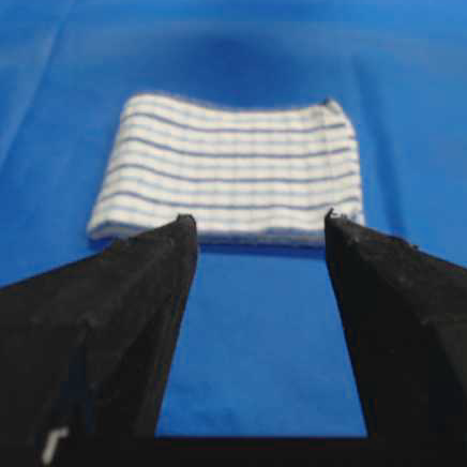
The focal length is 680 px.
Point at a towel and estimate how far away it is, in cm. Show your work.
Position in the image: (258, 175)
Opposite edges: (107, 166), (358, 174)
Size in the image = sqrt((358 - 107)^2 + (174 - 166)^2) = 251 px
Physical size: about 17.7 cm
Distance from the camera = focal length * physical size / size in the image = 680 * 17.7 / 251 = 48.0 cm
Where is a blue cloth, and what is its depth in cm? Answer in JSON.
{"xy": [457, 60], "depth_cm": 61.2}
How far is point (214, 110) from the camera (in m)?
0.541
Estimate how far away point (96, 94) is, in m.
0.568
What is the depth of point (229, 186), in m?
0.477
